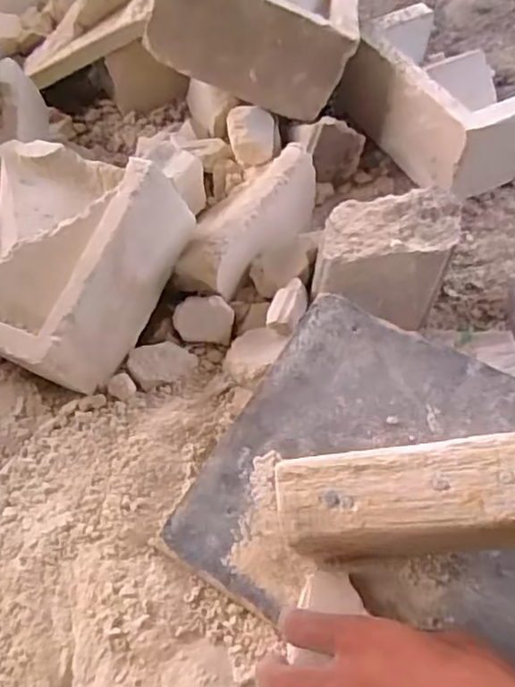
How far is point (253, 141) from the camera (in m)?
0.692
